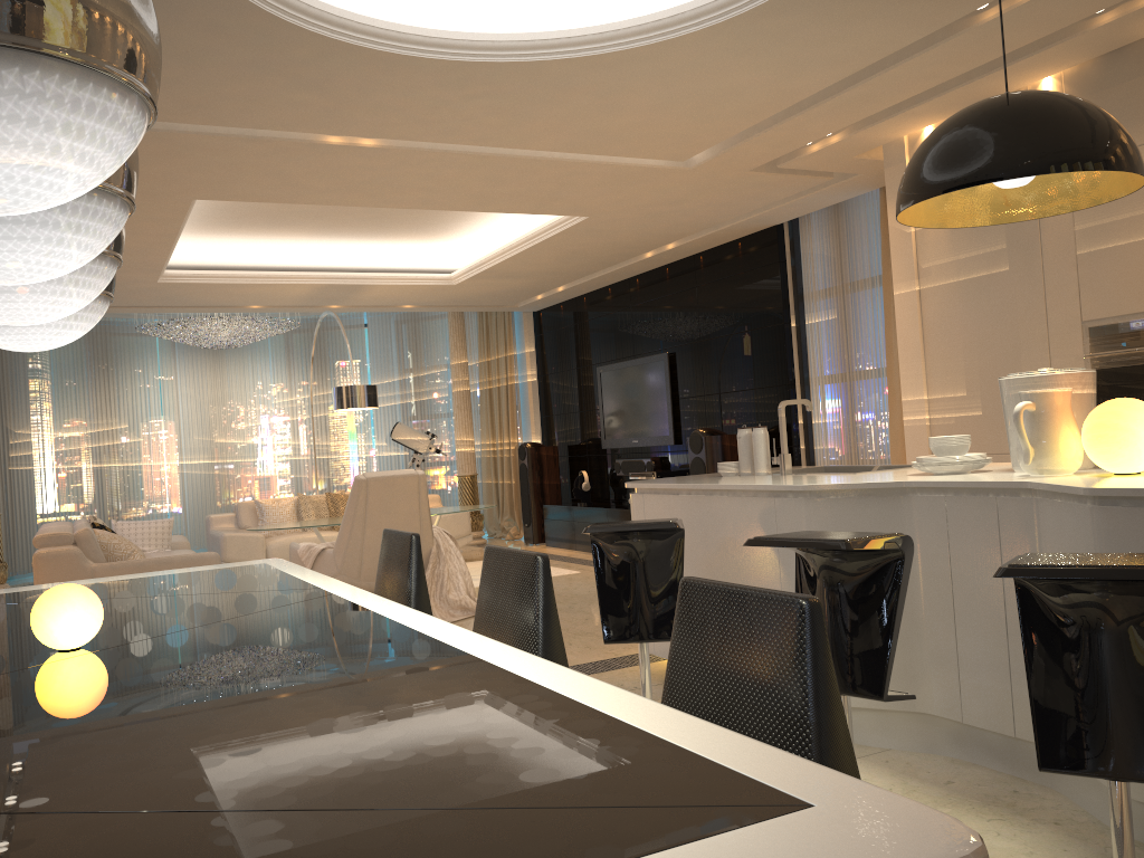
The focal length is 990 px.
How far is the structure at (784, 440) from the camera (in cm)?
416.2
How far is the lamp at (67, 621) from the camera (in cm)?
189.7
